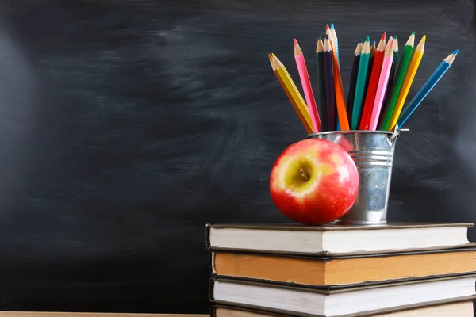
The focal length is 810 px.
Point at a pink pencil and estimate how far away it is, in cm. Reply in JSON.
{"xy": [307, 87], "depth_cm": 70.5}
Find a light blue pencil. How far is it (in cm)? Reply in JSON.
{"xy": [338, 62], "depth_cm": 69.9}
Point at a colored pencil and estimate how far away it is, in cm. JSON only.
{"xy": [339, 89], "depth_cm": 69.5}
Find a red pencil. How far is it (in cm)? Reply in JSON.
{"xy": [373, 85], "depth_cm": 69.0}
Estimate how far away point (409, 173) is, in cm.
80.7
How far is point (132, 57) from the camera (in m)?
0.805
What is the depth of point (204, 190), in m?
0.798
